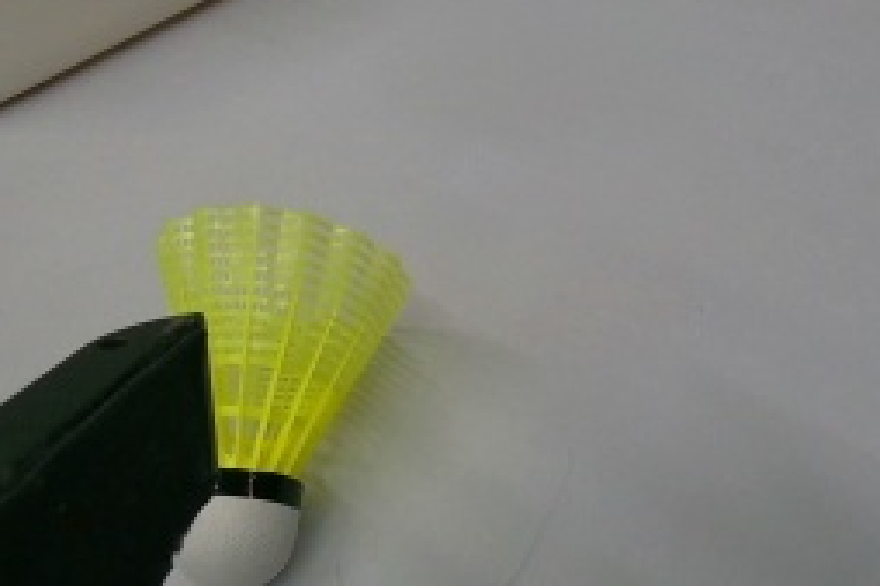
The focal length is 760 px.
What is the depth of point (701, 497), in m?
0.170
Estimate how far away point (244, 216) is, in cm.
17.4
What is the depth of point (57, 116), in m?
0.333
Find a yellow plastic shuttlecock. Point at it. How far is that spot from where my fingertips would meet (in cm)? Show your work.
Where the fingertips would meet: at (564, 324), depth ≈ 11.2 cm
Yellow plastic shuttlecock: at (292, 286), depth ≈ 17.3 cm
Forward = object depth - fingertip depth = 17.3 - 11.2 = 6.1 cm
Right of the fingertips ≈ -5.7 cm
Down from the fingertips ≈ -0.5 cm
Straight-line distance = √(forward² + right² + down²) = √(6.1² + (-5.7)² + (-0.5)²) = 8.4 cm
